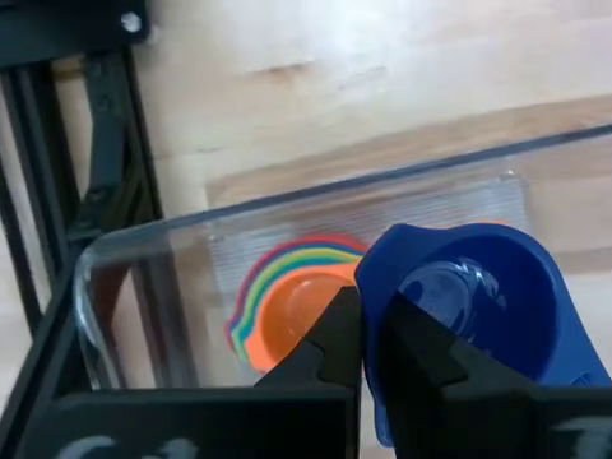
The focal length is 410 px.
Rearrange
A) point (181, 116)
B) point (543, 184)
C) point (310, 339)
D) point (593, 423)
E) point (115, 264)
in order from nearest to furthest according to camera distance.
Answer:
1. point (593, 423)
2. point (310, 339)
3. point (115, 264)
4. point (543, 184)
5. point (181, 116)

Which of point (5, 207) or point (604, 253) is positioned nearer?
point (604, 253)

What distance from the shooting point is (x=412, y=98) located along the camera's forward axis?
0.247 meters

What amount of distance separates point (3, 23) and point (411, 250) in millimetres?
280

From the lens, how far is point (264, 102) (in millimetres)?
259

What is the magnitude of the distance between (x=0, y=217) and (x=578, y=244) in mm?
373

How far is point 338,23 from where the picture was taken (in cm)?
24.6

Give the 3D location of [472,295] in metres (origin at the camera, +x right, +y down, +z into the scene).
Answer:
(0.048, 0.019, 0.115)

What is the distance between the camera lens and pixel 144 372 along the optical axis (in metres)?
0.286

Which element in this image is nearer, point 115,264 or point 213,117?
point 115,264

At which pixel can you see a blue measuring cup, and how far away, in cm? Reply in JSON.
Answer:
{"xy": [486, 306], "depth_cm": 11.4}

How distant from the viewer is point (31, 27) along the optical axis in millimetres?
245

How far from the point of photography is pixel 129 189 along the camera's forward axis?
9.44 inches

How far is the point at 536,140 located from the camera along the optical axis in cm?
24.0

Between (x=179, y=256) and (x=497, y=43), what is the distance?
0.784 ft

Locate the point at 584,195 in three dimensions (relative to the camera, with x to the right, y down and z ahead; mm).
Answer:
(169, -21, 240)

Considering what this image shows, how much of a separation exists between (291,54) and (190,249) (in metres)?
0.141

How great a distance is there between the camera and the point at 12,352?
0.308 metres
